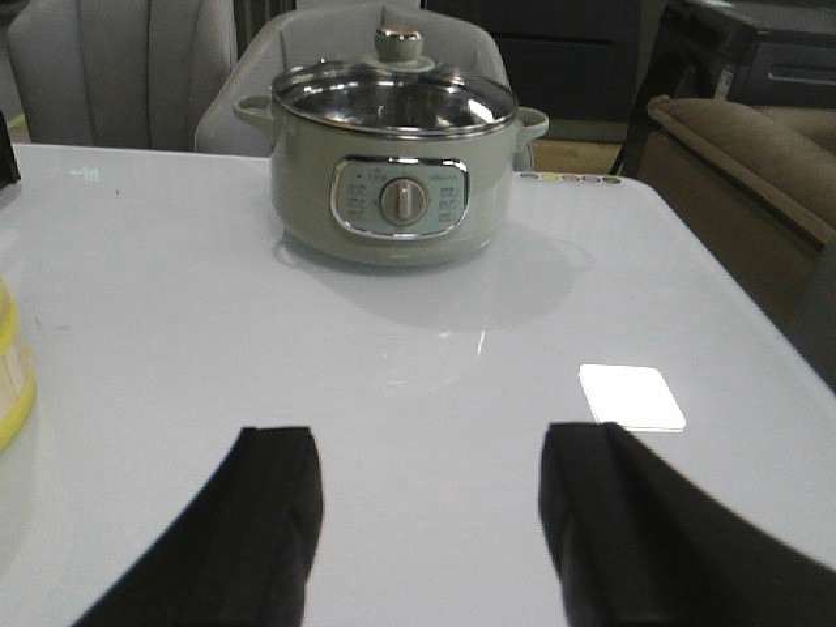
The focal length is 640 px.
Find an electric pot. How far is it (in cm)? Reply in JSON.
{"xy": [396, 144], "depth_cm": 53.4}
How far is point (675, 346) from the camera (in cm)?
54.8
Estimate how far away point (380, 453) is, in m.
0.41
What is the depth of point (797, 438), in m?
0.46
